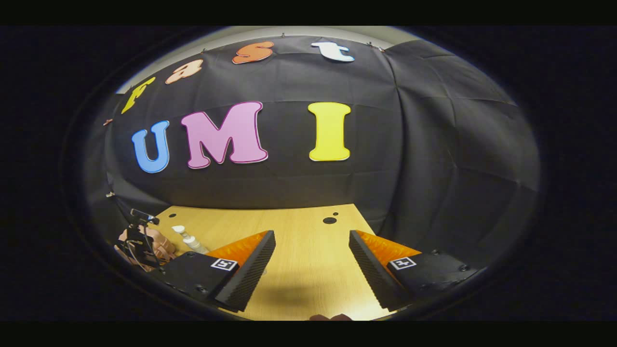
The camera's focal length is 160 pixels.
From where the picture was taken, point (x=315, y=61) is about 19.6 in away.
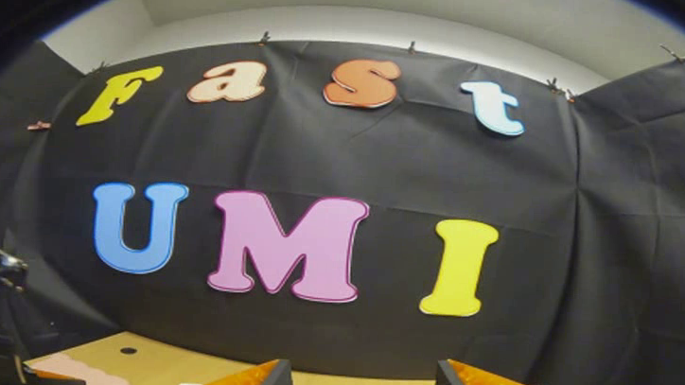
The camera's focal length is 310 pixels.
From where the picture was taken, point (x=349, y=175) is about 30.3 in away.
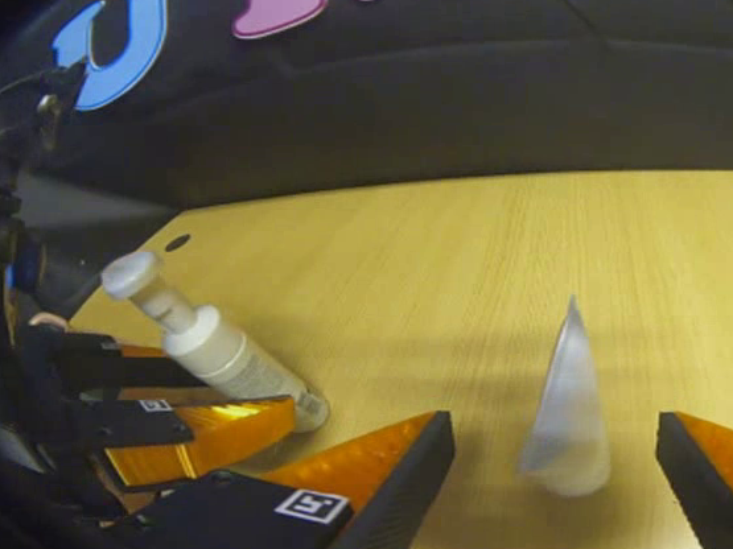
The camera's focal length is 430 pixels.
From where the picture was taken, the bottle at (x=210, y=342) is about 8.7 in away.
